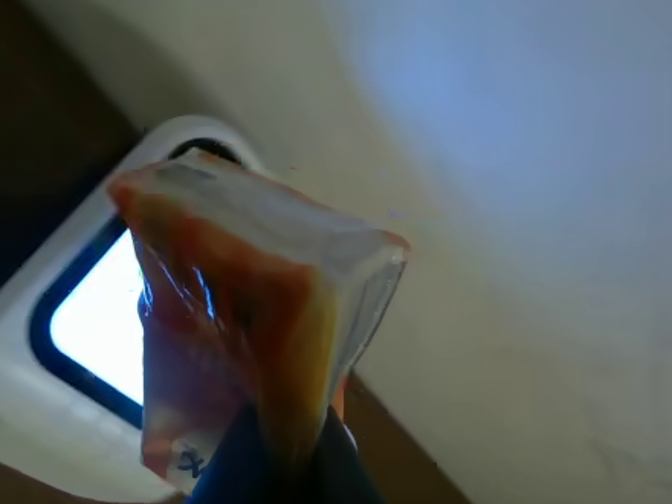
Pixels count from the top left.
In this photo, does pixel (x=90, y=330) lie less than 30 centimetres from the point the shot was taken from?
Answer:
yes
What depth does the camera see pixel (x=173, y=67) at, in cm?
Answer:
21.3 centimetres
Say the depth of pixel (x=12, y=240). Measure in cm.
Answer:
18.6 centimetres
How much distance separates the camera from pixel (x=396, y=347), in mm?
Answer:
322 millimetres
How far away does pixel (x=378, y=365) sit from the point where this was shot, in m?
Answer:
0.347 metres
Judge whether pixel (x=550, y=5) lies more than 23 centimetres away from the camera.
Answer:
no
